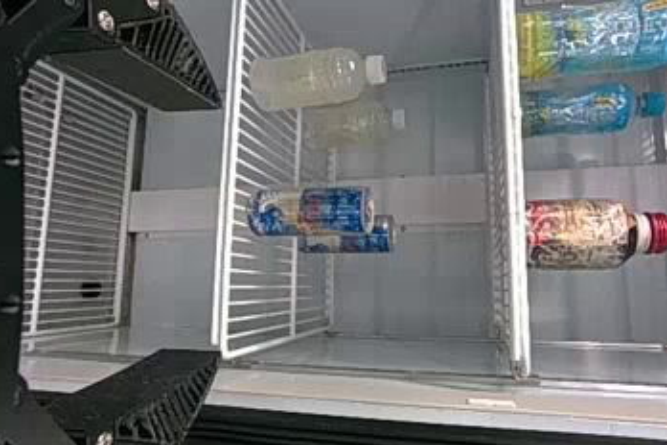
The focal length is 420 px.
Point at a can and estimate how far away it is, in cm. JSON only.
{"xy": [294, 211], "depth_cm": 44.9}
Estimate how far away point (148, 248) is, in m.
0.848
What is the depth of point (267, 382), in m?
0.373
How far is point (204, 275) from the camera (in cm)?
80.3
